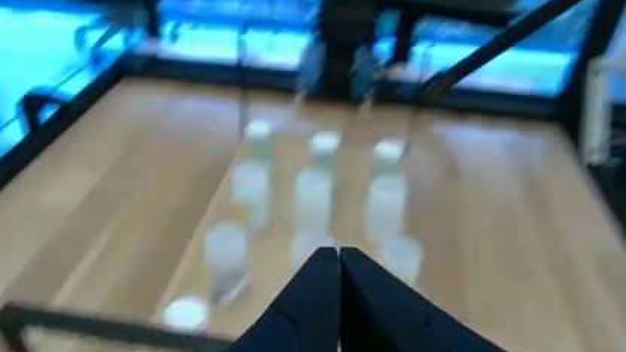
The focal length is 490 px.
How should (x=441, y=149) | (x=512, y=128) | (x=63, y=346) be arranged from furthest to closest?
(x=512, y=128)
(x=441, y=149)
(x=63, y=346)

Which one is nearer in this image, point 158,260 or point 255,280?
point 255,280

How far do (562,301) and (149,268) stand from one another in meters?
0.386

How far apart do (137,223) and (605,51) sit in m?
0.699

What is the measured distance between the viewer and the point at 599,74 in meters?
0.731

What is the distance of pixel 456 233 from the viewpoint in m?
0.521

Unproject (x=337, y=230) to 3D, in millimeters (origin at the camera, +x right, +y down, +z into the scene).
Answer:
(22, 51, 452)

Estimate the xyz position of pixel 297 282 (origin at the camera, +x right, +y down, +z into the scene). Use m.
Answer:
(-0.003, 0.019, 0.085)

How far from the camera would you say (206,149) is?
63.2 centimetres

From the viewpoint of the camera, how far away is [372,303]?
0.251ft

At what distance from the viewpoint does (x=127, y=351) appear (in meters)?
0.382

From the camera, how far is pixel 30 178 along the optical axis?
565 millimetres

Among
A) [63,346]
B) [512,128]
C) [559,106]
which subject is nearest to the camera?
[63,346]

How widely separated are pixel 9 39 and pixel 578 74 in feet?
10.746

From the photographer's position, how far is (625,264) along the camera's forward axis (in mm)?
497

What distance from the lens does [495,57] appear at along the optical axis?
0.847 metres

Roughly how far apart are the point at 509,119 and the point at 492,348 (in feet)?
2.417

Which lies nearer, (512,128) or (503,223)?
(503,223)

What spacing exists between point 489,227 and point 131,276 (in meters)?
0.373

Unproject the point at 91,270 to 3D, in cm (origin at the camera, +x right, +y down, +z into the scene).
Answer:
(-21.2, 9.0, 45.2)

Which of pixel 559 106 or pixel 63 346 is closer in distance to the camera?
pixel 63 346

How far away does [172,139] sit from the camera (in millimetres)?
649

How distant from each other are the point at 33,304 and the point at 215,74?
19.36 inches
